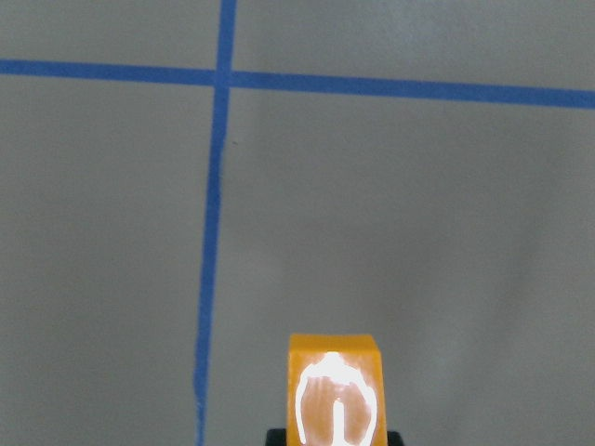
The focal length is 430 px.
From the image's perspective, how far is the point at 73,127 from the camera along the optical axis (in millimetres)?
278

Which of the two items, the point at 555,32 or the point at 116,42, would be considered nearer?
the point at 555,32

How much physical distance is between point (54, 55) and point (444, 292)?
11.31 inches

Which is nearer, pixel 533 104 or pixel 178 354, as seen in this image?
pixel 533 104

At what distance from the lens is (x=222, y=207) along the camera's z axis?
268mm

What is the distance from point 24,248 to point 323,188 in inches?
8.03

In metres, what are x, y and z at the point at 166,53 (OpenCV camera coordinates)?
(-0.082, -0.105, 0.268)

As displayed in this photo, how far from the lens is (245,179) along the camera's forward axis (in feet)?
0.870

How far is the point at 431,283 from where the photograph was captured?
0.832 feet

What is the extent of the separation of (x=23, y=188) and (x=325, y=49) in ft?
0.710

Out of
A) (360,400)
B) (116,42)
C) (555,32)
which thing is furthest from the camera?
(116,42)

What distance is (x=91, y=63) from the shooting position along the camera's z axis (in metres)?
0.274

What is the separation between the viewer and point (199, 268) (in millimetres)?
272

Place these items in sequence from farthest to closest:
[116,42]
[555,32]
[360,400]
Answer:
[116,42] > [555,32] > [360,400]

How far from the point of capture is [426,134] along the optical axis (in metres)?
0.250

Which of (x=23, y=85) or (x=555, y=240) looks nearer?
(x=555, y=240)

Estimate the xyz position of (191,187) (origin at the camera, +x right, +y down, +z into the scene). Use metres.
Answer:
(-0.067, -0.022, 0.270)

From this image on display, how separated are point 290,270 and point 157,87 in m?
0.142

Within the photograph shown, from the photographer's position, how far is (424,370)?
0.256 metres

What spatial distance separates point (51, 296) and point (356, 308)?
20.1 centimetres

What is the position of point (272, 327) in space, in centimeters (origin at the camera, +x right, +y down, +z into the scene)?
(-1.6, 6.6, 26.8)

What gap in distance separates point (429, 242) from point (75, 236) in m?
0.225

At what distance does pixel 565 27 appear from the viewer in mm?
237
